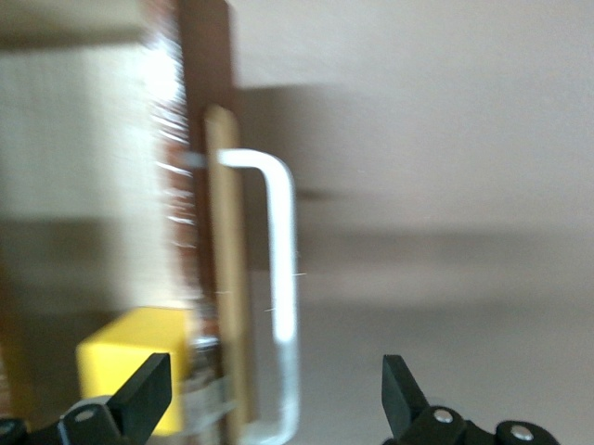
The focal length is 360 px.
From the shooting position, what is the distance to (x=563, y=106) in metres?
0.28

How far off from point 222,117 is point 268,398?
0.31 meters

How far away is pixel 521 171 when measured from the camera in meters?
0.29

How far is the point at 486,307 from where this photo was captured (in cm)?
31.8

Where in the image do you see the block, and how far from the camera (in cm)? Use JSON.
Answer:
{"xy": [126, 361], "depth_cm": 17.7}

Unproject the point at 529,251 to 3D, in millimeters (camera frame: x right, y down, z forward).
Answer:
(194, 21, 302)

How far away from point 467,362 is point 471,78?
25.0cm

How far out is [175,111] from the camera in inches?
6.01

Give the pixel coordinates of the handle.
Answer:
(284, 278)

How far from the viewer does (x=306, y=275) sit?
0.34m

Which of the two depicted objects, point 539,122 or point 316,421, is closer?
point 539,122

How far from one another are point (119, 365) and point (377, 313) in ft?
0.75

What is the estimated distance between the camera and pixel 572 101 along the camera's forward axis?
0.27 meters

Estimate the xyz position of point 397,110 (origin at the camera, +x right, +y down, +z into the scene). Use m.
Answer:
(0.081, -0.096, 0.298)

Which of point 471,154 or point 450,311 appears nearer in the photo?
point 471,154

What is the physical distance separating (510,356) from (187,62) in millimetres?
348

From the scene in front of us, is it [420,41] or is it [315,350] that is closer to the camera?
[420,41]

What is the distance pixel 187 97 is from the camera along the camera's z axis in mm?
157

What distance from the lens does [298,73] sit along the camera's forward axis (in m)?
0.31
